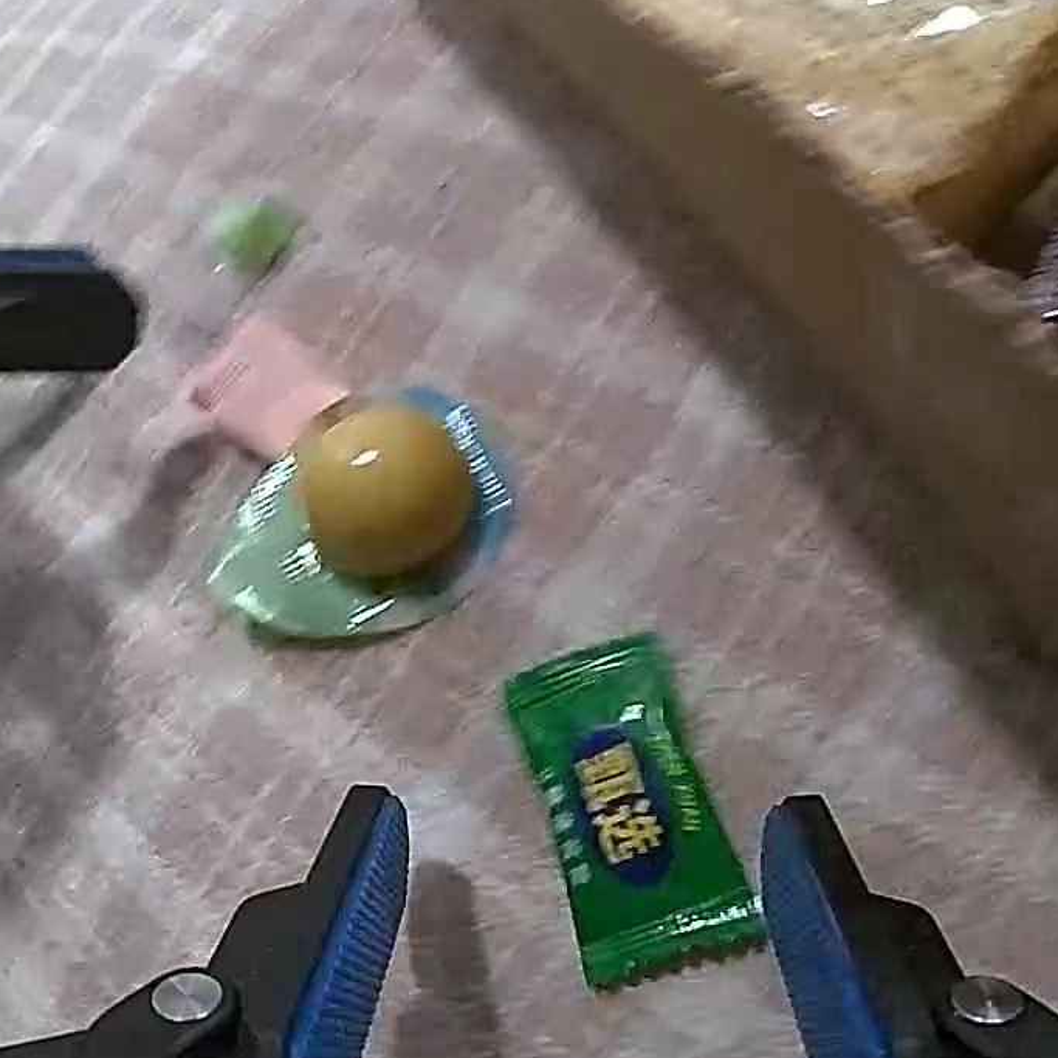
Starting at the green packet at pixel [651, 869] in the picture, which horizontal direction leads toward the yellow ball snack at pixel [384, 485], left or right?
left
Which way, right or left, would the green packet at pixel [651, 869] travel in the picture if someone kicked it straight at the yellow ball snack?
left
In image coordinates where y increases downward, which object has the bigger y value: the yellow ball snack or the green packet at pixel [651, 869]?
the green packet
